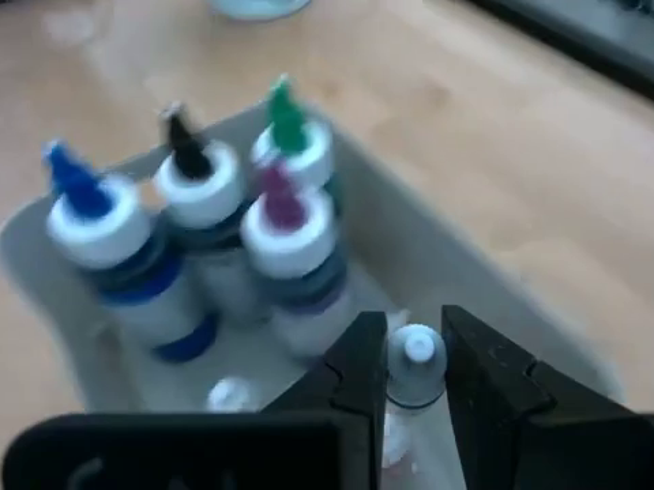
<question>If you measured straight from the spot at (210, 440) to the spot at (651, 132) with a ruler, what would you get? [m] Answer in a sentence.</question>
<answer>The spot at (210, 440) and the spot at (651, 132) sit about 0.363 meters from each other.</answer>
<question>If you measured straight from the spot at (462, 89) to the spot at (581, 138) with a ruler, what would you get? [m] Answer in a sentence.</question>
<answer>The spot at (462, 89) and the spot at (581, 138) sit about 0.096 meters from each other.</answer>
<question>If you measured straight from the spot at (458, 346) to the spot at (596, 308) with a ruler, what would you get? [m] Answer in a sentence.</question>
<answer>The spot at (458, 346) and the spot at (596, 308) sit about 0.177 meters from each other.</answer>
